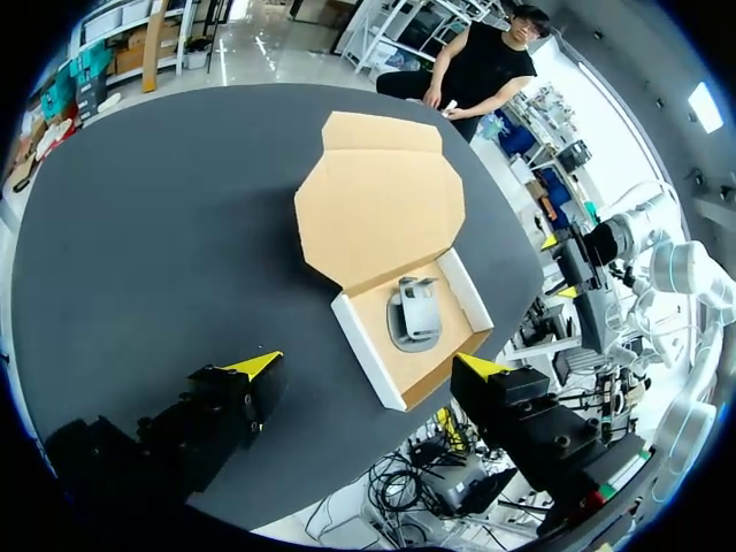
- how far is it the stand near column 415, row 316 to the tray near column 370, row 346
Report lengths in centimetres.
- Roughly 8.2 centimetres.
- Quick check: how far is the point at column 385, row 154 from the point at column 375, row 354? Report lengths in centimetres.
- Around 21.0 centimetres, point to point.
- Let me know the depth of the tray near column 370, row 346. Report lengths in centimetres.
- It's 23.4 centimetres away.
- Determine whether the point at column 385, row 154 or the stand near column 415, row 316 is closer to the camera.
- The point at column 385, row 154, I think.
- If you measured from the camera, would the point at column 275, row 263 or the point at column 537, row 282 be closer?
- The point at column 275, row 263 is in front.
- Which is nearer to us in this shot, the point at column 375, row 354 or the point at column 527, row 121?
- The point at column 375, row 354 is nearer.
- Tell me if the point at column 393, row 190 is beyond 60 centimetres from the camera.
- No.
